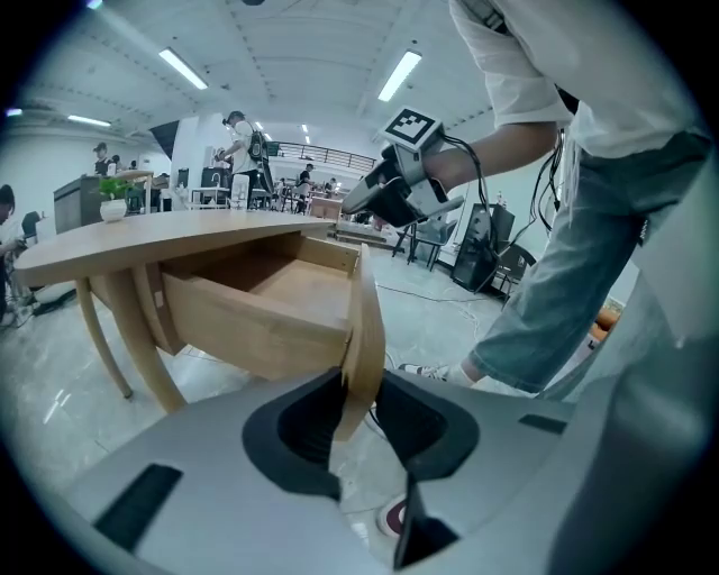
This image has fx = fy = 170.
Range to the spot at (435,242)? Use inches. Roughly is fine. It's roughly 89 inches from the lens.
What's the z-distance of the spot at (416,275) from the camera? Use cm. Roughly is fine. Roughly 199 centimeters.
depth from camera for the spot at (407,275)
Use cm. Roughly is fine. The depth is 190 centimeters.
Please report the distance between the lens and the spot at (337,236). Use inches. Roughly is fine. 133 inches from the camera.
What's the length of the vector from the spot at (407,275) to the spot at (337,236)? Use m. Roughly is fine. roughly 1.97 meters
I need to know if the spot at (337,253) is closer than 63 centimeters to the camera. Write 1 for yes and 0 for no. 1
